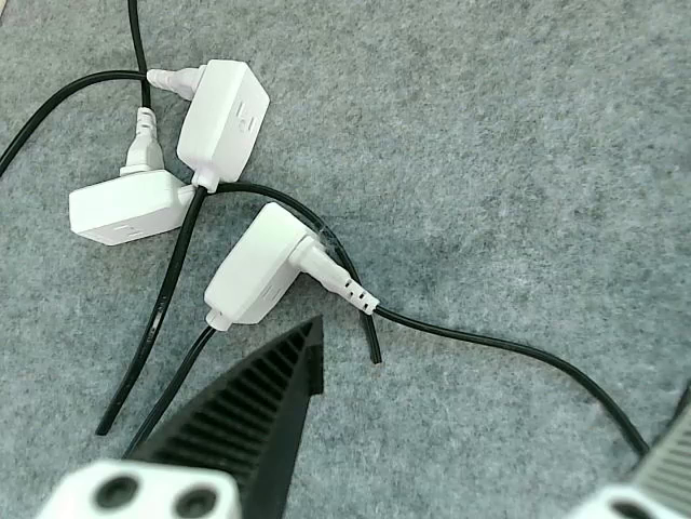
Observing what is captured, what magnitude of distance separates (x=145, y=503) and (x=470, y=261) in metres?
0.152

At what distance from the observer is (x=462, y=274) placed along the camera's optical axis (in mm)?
195

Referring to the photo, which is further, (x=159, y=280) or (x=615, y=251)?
(x=159, y=280)

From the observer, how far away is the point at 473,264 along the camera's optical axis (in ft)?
0.639

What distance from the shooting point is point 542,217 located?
7.50 inches

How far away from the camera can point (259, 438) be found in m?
0.090

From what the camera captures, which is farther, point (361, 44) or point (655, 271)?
point (361, 44)

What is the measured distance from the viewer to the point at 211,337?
0.220 m

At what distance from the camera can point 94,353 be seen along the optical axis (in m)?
0.236

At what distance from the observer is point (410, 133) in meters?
0.212

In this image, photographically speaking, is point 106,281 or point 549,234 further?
point 106,281

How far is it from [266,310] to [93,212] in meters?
0.087

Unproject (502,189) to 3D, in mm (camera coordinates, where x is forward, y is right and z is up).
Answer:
(197, 63, 28)

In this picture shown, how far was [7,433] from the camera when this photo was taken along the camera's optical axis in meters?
0.241

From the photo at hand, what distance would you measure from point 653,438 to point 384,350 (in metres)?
0.098

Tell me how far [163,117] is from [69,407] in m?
0.149

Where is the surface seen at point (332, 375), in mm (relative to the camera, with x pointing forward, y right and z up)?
(202, -5, -48)

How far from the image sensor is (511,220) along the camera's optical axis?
7.62 inches

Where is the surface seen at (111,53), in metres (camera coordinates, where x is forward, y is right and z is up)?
(0.266, -0.127, 0.112)

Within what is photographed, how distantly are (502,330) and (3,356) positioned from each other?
0.802ft

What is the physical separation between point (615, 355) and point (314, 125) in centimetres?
15.5

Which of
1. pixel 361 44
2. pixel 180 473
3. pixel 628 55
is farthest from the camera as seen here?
pixel 361 44

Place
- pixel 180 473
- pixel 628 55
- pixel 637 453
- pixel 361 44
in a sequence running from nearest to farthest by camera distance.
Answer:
1. pixel 180 473
2. pixel 637 453
3. pixel 628 55
4. pixel 361 44
